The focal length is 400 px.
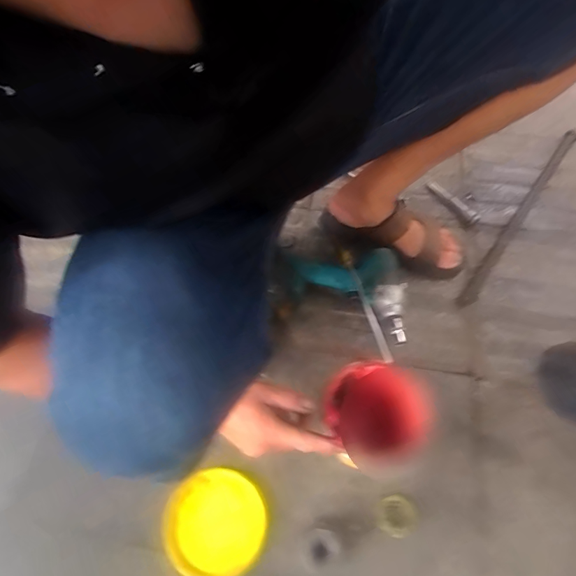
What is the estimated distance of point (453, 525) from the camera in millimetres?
492

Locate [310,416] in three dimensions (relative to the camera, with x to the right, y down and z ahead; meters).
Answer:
(0.027, 0.156, 0.477)

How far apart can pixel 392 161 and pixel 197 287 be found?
1.461ft

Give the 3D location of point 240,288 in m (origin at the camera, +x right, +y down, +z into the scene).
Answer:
(-0.037, 0.000, 0.307)

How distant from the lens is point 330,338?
2.082 ft

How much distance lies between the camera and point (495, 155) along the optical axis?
2.754ft

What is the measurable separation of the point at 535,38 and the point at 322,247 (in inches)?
16.81

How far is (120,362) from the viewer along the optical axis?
22.7cm

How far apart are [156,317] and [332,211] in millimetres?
519

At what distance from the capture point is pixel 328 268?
65.0 cm

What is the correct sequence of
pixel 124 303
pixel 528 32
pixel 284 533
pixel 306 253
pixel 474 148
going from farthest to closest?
pixel 474 148 > pixel 306 253 > pixel 284 533 > pixel 528 32 > pixel 124 303

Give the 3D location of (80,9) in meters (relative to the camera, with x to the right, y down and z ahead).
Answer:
(-0.086, -0.115, 0.163)

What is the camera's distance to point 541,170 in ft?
2.688

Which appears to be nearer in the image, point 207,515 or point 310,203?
point 207,515

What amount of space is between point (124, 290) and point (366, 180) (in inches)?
19.25

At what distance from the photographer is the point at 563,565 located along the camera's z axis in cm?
47.4

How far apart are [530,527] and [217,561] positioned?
1.275 ft

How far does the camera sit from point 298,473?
52.3 cm

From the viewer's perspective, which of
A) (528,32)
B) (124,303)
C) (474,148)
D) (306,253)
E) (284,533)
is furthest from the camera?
(474,148)

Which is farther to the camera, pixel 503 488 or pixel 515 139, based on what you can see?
pixel 515 139

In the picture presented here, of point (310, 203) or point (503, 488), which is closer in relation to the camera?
point (503, 488)

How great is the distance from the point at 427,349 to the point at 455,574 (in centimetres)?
28.5

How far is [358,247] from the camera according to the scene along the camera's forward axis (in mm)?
654
